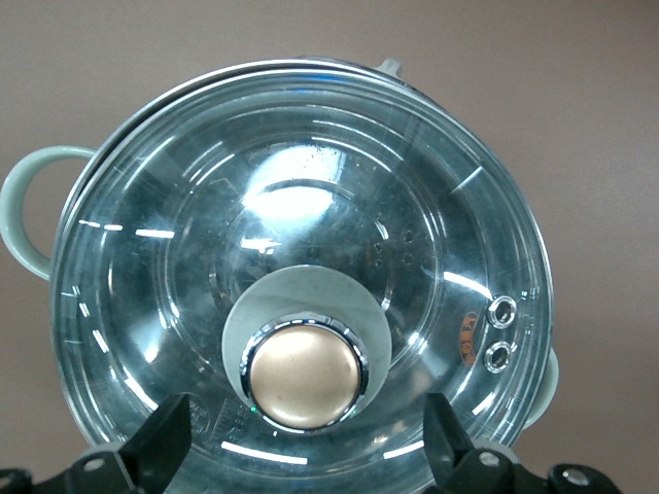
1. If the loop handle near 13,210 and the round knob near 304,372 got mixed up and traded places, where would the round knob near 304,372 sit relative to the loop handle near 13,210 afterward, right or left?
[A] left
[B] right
A
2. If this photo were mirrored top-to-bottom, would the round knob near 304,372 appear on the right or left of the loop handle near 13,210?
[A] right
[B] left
A
